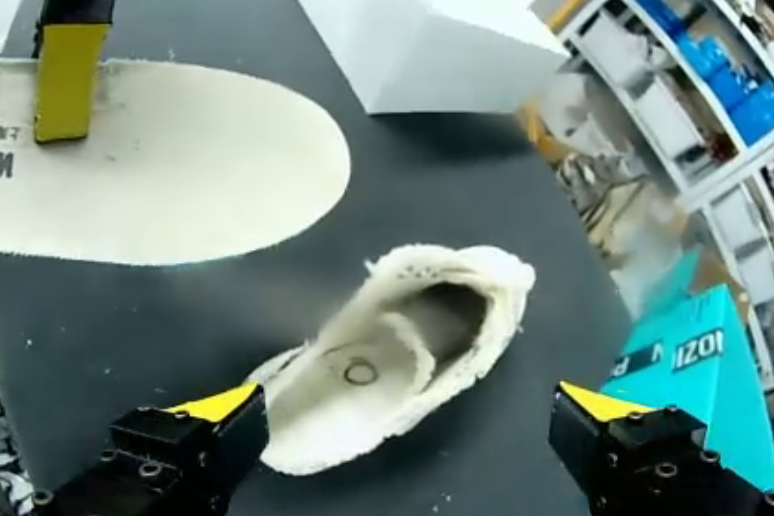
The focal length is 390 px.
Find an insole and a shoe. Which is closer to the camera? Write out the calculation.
Insole: at (98, 170), depth: about 9.9 cm
Shoe: at (393, 352), depth: about 27.1 cm
Compare the depths: 9.9 < 27.1
Closer to the camera: insole
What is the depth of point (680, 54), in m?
1.492
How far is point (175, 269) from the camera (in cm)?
23.7
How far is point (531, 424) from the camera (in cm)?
33.6
